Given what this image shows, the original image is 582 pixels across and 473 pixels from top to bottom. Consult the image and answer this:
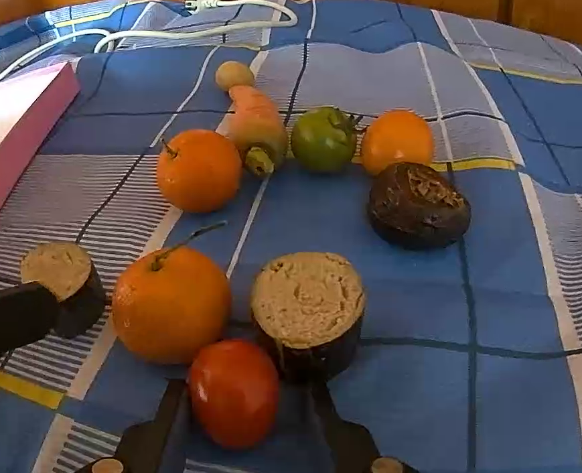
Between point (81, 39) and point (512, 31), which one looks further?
point (81, 39)

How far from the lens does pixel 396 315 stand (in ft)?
0.46

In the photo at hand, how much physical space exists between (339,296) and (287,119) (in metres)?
0.15

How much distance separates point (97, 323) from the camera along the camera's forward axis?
142 mm

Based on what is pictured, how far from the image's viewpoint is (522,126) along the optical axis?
23.1 centimetres

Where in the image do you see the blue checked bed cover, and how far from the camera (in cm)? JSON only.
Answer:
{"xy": [554, 228], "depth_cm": 16.5}

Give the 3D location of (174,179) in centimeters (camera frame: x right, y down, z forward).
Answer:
(-4.8, -2.4, 16.7)

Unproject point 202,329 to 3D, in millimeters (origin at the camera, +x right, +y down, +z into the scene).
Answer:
(-26, 28, 119)

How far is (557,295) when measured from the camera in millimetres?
138

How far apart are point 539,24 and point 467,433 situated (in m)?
0.50

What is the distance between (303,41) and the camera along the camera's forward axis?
0.32 m

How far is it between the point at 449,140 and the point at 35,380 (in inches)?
9.10

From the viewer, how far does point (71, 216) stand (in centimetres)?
18.9

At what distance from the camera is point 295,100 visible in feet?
0.84

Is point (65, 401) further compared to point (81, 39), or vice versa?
point (81, 39)

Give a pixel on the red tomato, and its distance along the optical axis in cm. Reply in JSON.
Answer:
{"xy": [234, 392], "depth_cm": 9.9}

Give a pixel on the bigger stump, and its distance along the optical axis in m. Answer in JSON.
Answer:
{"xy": [311, 312], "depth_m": 0.113}

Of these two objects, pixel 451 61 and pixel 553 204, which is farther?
pixel 451 61

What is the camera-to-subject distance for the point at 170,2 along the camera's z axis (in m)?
0.44

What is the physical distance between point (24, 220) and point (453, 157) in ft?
0.76
